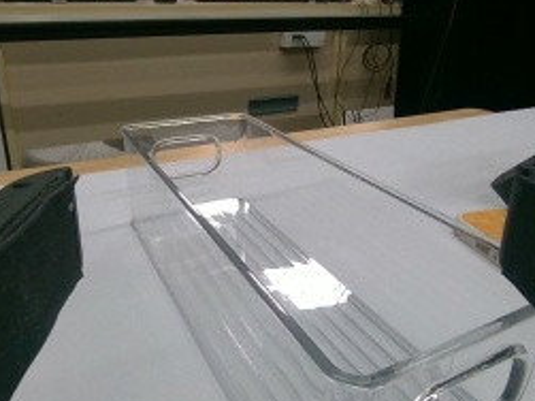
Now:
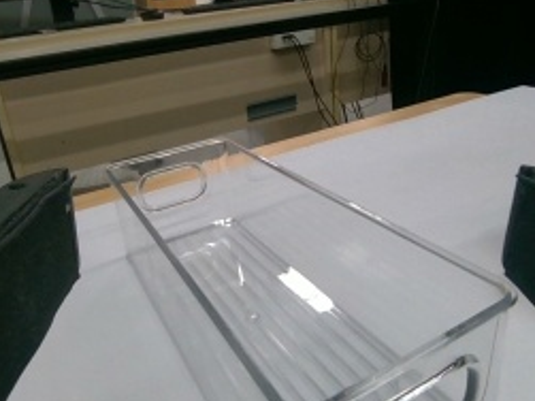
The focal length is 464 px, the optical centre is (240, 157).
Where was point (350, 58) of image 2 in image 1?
[357, 66]
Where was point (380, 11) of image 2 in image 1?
[392, 22]
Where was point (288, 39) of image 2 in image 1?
[298, 39]
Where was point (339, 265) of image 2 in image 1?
[360, 253]
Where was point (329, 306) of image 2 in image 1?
[342, 294]
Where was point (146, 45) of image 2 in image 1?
[157, 26]
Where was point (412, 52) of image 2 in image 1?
[419, 67]
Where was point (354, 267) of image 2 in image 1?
[377, 255]
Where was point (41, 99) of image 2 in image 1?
[43, 67]
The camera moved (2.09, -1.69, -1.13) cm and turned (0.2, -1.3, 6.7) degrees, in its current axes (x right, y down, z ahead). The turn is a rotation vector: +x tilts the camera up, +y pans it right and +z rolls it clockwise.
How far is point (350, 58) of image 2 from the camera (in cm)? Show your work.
Same point in image 1: (357, 66)
Lens distortion: small
With the camera's turn undone = (357, 66) rotated by (-0.2, 1.3, -6.7) degrees = (357, 53)
Disparity in x = 357 − 350 = 7 px, too small to triangulate
Depth by eye ≈ 183.1 cm
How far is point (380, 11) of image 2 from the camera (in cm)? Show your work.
Same point in image 1: (392, 22)
Lens distortion: small
With the camera's turn undone = (392, 22) rotated by (-0.2, 1.3, -6.7) degrees = (387, 5)
Disparity in x = 387 − 380 = 7 px, too small to triangulate
Depth by eye ≈ 144.7 cm
